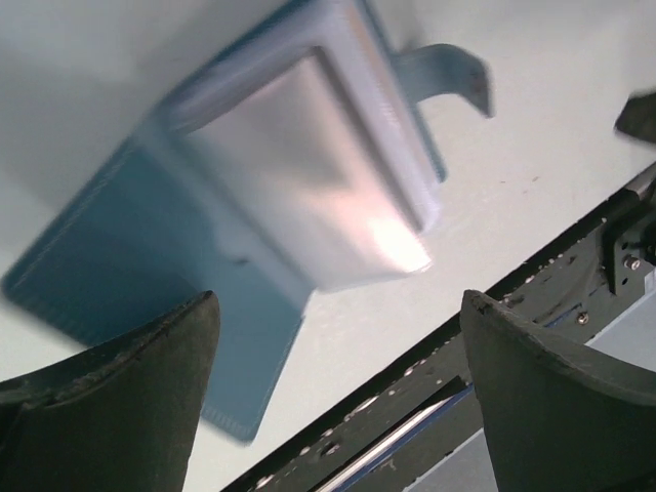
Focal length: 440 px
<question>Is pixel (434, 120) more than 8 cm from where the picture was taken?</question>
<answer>Yes</answer>
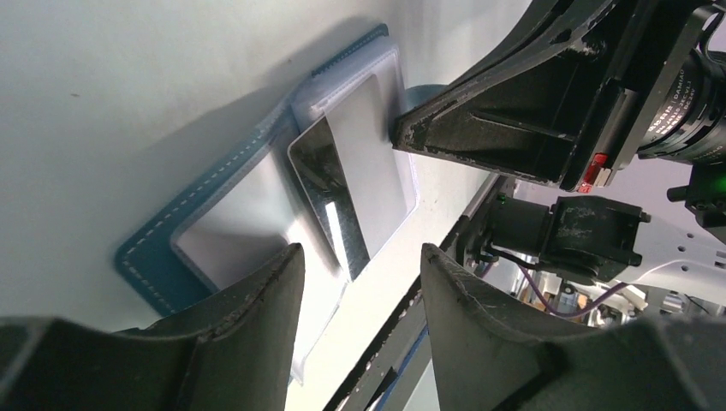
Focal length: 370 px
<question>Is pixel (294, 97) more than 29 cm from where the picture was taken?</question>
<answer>No</answer>
